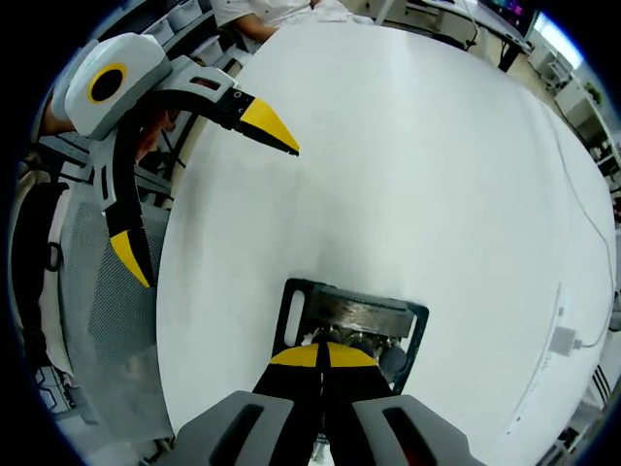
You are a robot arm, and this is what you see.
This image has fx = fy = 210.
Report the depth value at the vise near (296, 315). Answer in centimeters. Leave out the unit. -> 18.5
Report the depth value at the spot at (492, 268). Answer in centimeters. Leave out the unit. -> 16.7
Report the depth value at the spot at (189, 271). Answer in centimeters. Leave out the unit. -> 20.5
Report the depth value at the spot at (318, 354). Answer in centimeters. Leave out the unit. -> 9.0
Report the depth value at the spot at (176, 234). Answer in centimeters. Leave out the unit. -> 21.3
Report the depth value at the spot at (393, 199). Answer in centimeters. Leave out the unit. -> 18.7
